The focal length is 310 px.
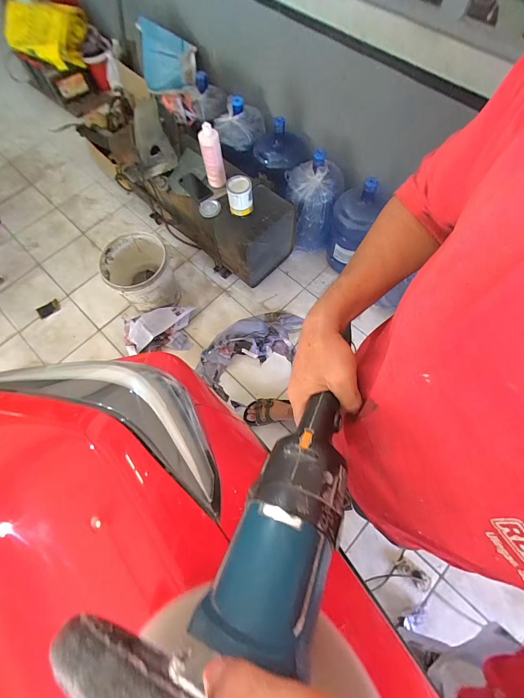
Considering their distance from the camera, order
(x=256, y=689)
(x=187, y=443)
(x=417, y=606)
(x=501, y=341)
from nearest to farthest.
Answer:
1. (x=256, y=689)
2. (x=501, y=341)
3. (x=187, y=443)
4. (x=417, y=606)

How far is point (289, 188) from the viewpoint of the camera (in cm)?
143.6

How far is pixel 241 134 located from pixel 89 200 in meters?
0.989

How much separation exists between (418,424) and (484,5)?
173.8 cm

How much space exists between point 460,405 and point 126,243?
1535mm

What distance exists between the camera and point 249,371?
4.817ft

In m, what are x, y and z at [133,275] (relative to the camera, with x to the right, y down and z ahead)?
(-0.650, -0.374, 1.596)

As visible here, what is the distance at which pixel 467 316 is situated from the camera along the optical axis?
8.58 inches

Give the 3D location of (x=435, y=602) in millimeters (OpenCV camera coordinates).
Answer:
(609, 891, 1105)

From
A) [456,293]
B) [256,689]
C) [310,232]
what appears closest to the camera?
[256,689]

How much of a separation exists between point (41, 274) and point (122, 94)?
1.102 m

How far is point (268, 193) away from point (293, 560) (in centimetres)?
143.4

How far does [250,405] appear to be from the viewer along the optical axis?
54.31 inches

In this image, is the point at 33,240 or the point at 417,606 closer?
the point at 417,606

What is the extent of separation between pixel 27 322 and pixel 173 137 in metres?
1.173

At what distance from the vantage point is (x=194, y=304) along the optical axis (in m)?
1.587

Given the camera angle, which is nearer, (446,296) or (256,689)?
(256,689)

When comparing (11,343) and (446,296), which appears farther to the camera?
(11,343)

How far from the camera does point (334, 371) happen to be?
33.8cm

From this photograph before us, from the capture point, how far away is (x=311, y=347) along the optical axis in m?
0.355

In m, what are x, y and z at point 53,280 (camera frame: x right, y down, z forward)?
(-1.125, -0.370, 1.697)

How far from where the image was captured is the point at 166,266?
139.1 centimetres

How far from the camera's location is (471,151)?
0.266m
